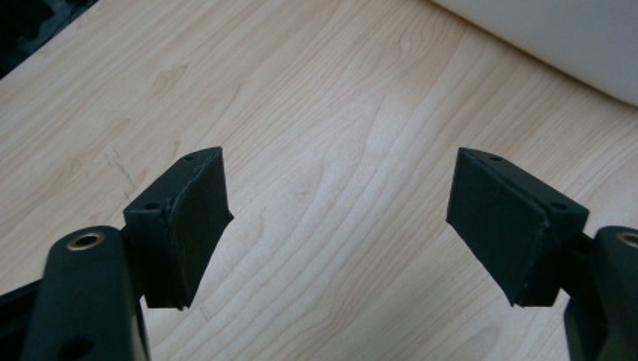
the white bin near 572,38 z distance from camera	16.9 centimeters
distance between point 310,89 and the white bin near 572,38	15.3 centimeters
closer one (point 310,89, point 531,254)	point 531,254
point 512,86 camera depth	19.7 centimeters
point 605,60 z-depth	16.5 centimeters
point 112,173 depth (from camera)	25.5 centimeters
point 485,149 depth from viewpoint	18.6 centimeters
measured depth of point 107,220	23.9 centimeters
